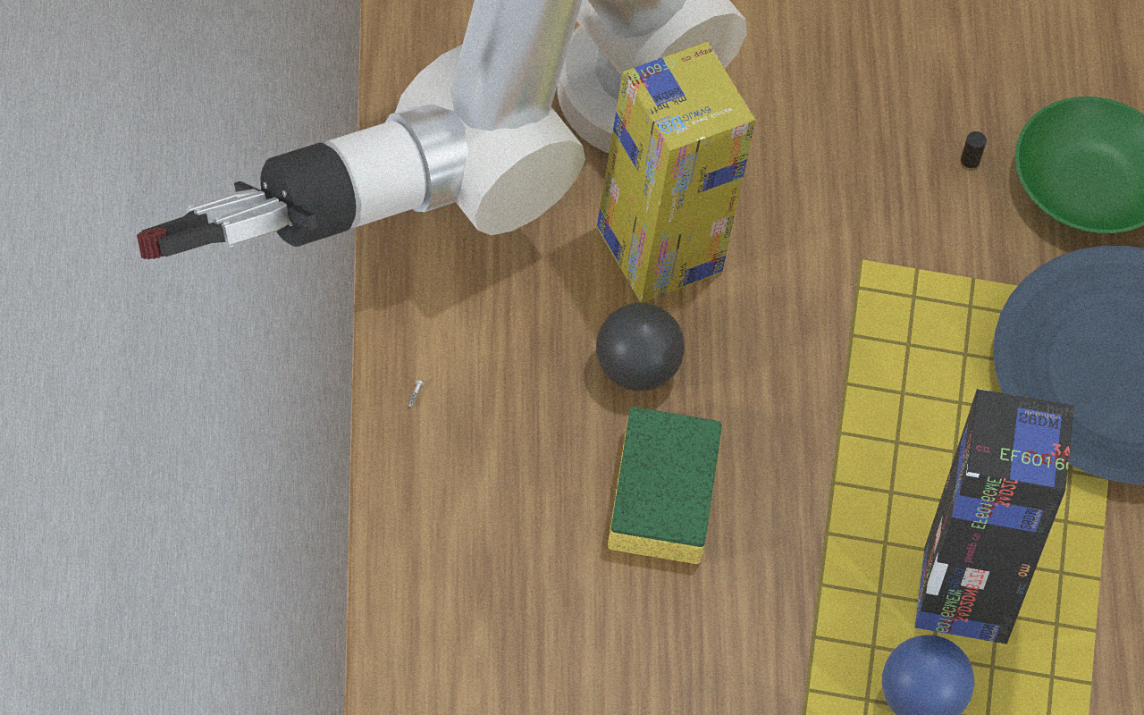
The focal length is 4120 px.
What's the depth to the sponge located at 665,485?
3.04 m
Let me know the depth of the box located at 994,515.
2.88 m
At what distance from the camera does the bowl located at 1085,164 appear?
3.26 m
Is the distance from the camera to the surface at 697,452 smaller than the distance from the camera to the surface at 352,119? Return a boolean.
true
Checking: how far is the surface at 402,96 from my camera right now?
3.07 m
